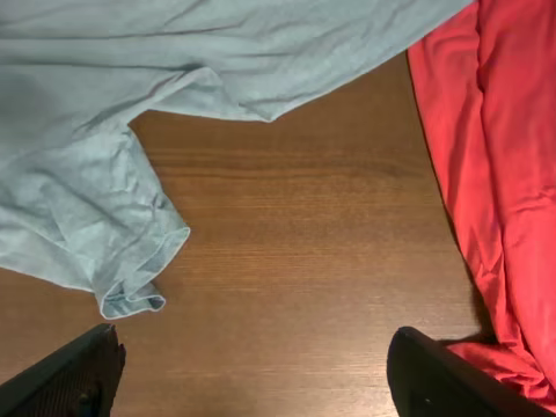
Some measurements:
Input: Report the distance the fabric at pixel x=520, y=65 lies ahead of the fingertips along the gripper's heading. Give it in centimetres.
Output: Estimated 32.1cm.
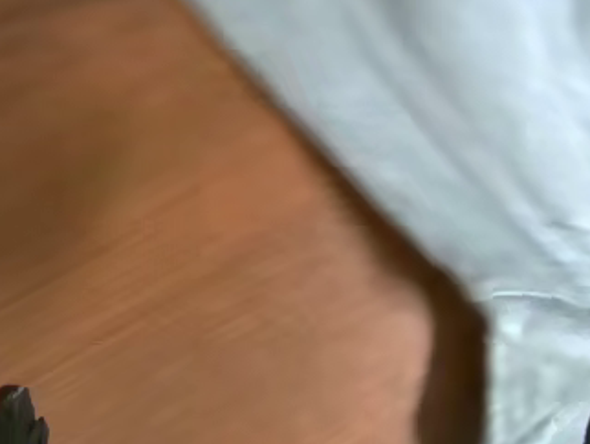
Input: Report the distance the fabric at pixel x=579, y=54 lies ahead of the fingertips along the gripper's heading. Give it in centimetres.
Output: Estimated 14.5cm.
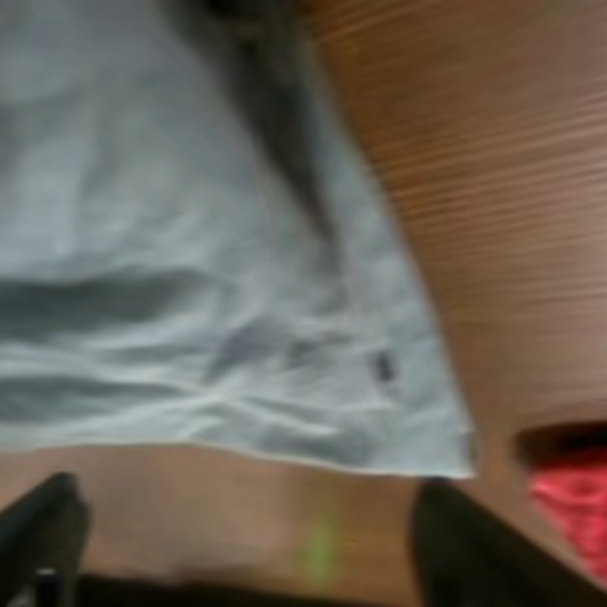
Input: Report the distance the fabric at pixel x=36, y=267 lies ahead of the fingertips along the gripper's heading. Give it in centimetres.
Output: Estimated 7.3cm.
